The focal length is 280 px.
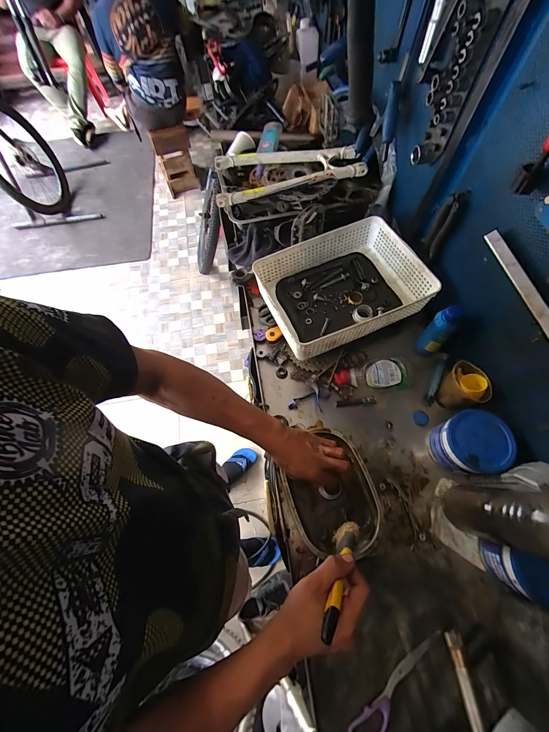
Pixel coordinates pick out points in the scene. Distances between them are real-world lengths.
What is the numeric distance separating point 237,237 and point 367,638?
928 millimetres

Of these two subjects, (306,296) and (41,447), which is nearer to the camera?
(41,447)

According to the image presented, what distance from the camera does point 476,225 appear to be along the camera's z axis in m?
0.518

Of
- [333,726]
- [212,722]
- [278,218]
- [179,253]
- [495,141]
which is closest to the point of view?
[212,722]

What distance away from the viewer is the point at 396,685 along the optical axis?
0.427 meters

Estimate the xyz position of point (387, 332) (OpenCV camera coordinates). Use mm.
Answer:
(269, -80, 674)

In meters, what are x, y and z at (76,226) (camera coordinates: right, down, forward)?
(-1.415, -0.997, 2.028)

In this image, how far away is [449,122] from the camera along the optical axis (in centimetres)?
50.3

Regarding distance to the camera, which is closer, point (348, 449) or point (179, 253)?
point (348, 449)

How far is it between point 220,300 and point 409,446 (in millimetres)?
1468

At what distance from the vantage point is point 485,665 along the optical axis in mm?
425

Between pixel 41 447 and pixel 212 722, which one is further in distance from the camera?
pixel 212 722

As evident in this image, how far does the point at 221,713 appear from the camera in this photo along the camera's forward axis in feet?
1.011

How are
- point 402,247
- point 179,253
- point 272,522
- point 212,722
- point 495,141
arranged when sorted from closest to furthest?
point 212,722 → point 495,141 → point 402,247 → point 272,522 → point 179,253

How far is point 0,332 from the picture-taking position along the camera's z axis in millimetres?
212

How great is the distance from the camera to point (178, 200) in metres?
2.151

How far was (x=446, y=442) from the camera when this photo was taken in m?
0.493

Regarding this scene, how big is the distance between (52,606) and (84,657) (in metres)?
0.040

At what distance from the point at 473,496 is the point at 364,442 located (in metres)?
0.194

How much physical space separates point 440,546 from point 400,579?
95mm

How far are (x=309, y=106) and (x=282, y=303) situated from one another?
77.7 cm

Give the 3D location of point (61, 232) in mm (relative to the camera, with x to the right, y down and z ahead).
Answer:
(-1492, -938, 1994)

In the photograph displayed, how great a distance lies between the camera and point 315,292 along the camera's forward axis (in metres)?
0.672
